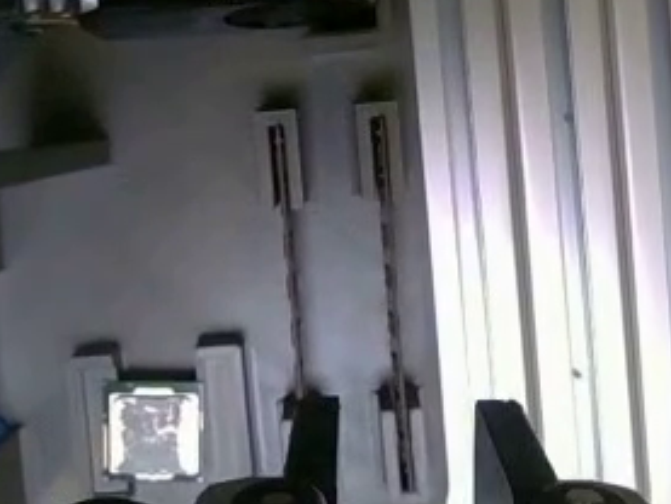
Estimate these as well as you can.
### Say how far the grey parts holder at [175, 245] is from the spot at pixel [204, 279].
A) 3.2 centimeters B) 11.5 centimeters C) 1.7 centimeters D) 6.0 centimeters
C

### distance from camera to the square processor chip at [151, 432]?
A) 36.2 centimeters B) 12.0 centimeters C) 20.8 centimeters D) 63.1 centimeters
A

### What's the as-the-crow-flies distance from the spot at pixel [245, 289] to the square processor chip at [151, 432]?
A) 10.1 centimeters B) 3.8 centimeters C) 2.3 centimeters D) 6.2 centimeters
D

